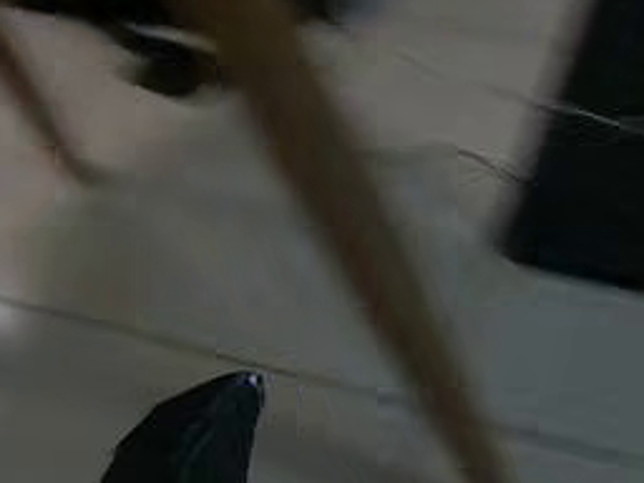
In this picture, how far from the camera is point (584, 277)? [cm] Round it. 97 cm
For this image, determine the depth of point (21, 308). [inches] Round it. 41 in
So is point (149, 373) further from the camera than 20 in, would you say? yes
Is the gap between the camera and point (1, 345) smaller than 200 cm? yes
